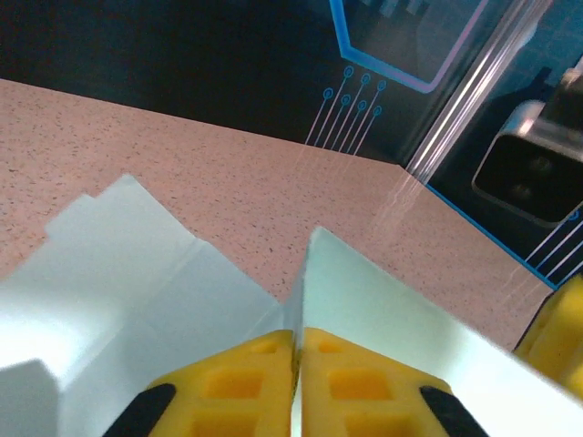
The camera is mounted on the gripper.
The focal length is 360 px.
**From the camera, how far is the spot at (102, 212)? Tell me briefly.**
24.6 centimeters or so.

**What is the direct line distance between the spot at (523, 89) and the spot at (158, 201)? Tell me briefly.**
The distance is about 61.0 centimeters.

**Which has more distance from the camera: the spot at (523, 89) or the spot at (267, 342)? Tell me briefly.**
The spot at (523, 89) is the more distant one.

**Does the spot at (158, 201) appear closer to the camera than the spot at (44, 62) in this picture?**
yes

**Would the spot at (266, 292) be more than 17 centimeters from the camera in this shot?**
yes

